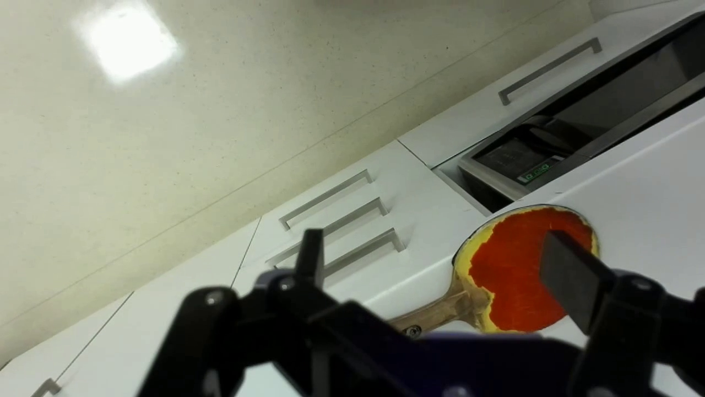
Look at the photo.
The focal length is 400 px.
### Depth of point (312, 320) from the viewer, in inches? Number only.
4

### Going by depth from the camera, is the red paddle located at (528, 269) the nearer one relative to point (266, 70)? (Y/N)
Y

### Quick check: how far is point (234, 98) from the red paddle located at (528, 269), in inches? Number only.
43

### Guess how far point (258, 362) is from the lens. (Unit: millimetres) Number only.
116

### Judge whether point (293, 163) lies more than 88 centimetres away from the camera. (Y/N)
Y

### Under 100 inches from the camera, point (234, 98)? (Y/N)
Y

